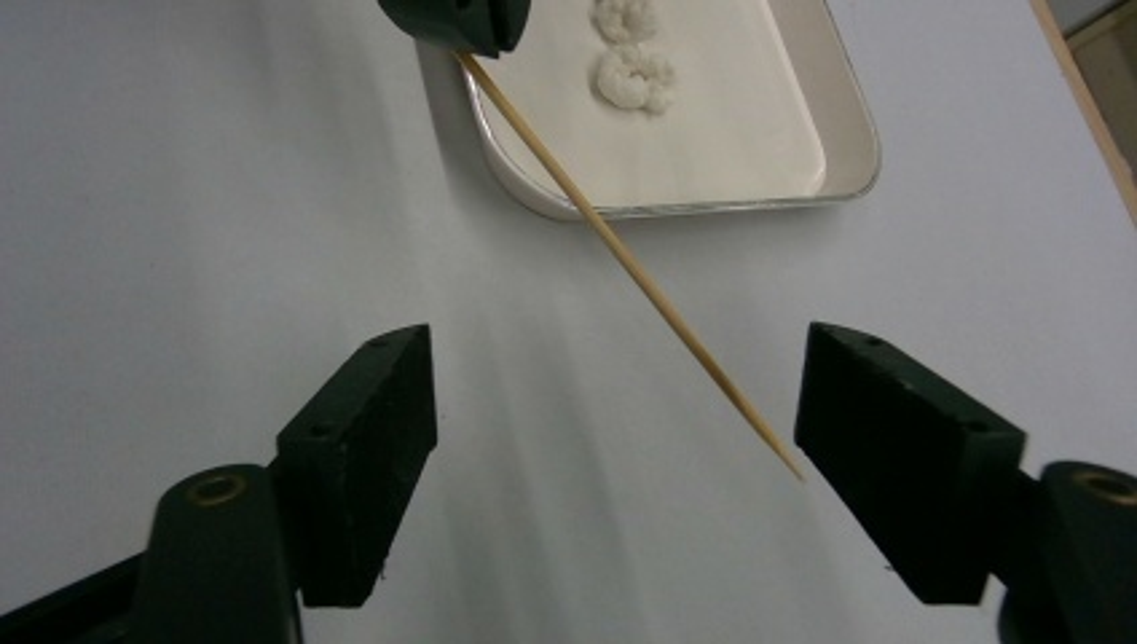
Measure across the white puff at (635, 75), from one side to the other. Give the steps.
True span: about 1.8 cm
Edges: (631, 109), (638, 50)
Apparent span = sqrt((638 - 631)^2 + (109 - 50)^2) = 59 px
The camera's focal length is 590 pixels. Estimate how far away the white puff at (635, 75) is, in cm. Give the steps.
Distance = focal length * true span / apparent span = 590 * 1.8 / 59 = 18.0 cm
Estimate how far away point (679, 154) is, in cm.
18.5
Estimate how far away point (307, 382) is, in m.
0.123
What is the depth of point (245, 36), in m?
0.140
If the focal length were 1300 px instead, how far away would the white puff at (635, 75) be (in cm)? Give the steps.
Distance = focal length * true span / apparent span = 1300 * 1.8 / 59 = 39.7 cm
